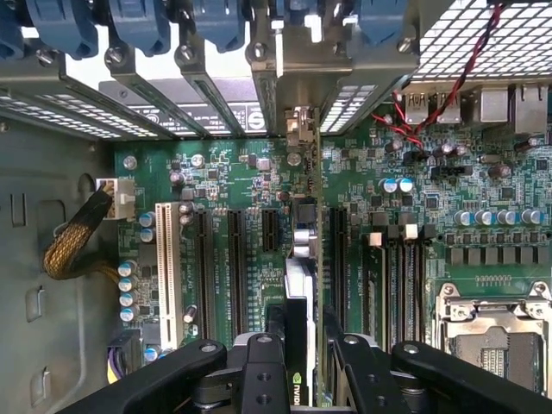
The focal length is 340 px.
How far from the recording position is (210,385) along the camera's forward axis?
9.9 cm

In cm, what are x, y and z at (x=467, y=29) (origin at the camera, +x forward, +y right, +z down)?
(11.5, 6.5, -6.2)

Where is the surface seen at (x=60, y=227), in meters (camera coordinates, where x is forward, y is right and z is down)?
(0.167, -0.106, 0.008)

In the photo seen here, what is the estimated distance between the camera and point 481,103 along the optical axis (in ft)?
0.572

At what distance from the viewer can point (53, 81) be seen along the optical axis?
0.099 meters

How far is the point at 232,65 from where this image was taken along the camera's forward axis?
100mm

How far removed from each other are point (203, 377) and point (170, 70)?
9.1 centimetres

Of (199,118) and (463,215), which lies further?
(463,215)

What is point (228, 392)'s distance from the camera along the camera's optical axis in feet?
0.326

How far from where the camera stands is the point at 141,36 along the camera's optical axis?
0.280 ft

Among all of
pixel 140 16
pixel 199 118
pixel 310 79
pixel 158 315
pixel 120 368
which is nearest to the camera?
pixel 140 16

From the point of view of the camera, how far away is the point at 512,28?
0.379ft

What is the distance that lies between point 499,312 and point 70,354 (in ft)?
0.794

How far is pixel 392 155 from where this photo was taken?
0.202m

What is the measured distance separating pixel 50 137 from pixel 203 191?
0.081 m

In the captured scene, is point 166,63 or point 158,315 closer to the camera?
point 166,63

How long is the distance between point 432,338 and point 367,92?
16.1 cm

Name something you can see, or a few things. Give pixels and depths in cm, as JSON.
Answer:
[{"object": "green motherboard", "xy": [215, 180], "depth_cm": 20.5}]
